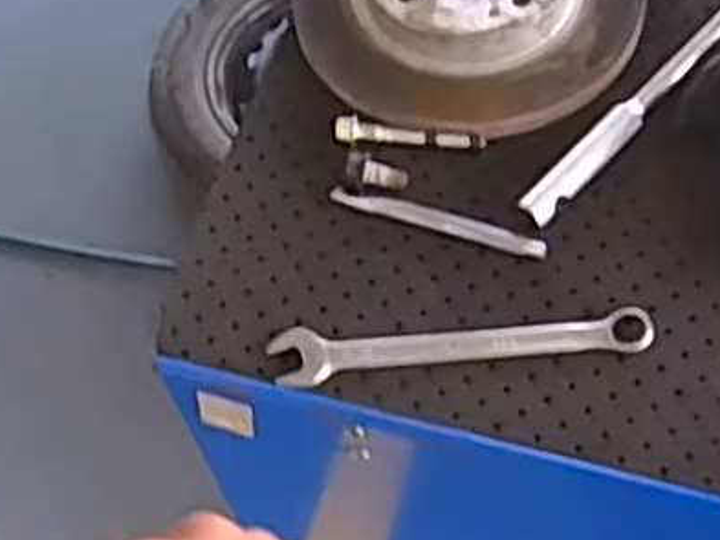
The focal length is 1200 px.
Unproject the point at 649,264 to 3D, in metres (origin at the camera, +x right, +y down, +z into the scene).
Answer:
(0.166, -0.003, 0.683)

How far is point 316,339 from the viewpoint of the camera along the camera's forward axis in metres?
0.671

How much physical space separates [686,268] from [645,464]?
12.1cm

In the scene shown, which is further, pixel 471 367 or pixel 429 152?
pixel 429 152

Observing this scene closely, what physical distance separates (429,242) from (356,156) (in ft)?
0.223

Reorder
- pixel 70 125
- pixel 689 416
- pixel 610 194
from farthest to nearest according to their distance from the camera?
pixel 70 125 > pixel 610 194 > pixel 689 416

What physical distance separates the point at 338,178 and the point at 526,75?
0.135 meters

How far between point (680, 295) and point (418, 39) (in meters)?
0.225

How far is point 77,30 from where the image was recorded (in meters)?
2.162

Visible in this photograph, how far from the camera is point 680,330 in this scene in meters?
0.658

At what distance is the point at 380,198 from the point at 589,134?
132 mm

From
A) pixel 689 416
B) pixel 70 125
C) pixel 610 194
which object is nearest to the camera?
pixel 689 416

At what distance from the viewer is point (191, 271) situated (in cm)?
69.5

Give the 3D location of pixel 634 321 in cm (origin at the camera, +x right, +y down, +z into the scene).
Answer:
(15.0, 2.8, 65.0)

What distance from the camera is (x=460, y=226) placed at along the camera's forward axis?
2.300ft

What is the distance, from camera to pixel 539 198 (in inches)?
26.97

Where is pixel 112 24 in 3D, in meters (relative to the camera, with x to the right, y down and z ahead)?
(-0.438, -0.435, 2.128)

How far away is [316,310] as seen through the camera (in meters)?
0.683

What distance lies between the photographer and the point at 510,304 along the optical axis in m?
0.674

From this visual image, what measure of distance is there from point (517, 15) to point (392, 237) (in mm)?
157

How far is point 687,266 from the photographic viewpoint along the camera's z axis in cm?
67.9
